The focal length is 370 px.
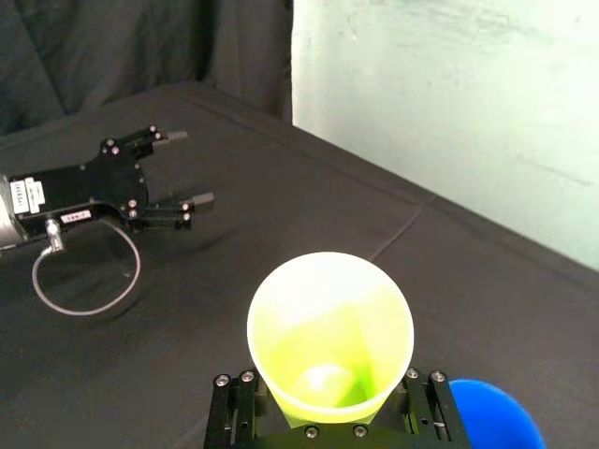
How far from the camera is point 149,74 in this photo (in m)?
0.730

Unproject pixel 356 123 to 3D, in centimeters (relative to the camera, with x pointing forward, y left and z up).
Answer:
(89.2, -12.8, 26.1)

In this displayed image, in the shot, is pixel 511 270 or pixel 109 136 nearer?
pixel 511 270

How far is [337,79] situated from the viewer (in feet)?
2.848

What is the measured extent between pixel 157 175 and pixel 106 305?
0.742 feet

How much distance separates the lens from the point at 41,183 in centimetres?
29.3

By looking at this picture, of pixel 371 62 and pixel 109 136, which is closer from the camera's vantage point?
pixel 109 136

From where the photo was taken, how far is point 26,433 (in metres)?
0.284

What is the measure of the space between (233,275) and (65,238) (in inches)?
8.38

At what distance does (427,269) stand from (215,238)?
0.246 m

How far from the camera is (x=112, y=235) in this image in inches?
17.27

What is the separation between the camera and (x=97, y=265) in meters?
0.405

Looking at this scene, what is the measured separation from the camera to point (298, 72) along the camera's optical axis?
37.22 inches

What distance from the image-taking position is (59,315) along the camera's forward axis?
0.359 m

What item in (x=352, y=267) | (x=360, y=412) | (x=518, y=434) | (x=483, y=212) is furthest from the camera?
(x=483, y=212)

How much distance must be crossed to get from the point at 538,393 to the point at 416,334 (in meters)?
0.108

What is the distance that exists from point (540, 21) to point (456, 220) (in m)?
0.345

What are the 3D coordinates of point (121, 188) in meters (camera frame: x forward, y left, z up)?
(0.309, 0.153, 0.035)

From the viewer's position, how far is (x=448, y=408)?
0.140 meters

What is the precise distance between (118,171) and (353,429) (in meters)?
0.289

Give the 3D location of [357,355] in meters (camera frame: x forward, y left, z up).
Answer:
(0.180, -0.027, -0.061)

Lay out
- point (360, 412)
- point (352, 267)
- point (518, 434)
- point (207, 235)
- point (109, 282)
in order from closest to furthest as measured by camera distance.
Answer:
point (360, 412) → point (352, 267) → point (518, 434) → point (109, 282) → point (207, 235)

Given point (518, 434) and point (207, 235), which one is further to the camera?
point (207, 235)
